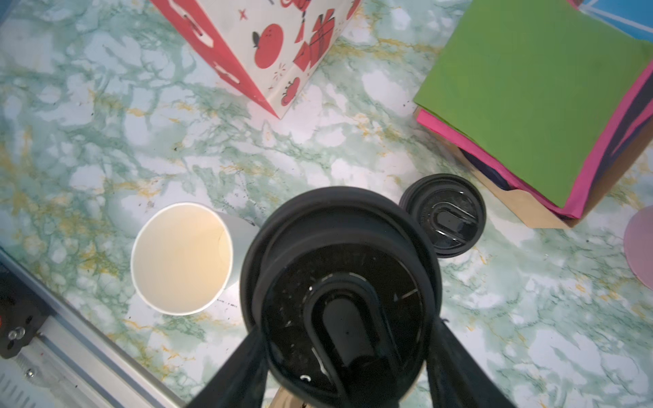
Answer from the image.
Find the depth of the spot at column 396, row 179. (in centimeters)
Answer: Approx. 30.3 cm.
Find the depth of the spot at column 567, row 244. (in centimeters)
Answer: Approx. 28.9 cm.
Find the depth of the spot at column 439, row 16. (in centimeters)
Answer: Approx. 32.4 cm.
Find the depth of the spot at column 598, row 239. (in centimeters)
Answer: Approx. 28.8 cm.
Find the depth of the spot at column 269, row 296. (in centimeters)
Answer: Approx. 8.1 cm.
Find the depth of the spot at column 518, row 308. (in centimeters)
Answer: Approx. 28.3 cm.
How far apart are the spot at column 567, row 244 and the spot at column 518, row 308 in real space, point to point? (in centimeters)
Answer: Approx. 10.0 cm.
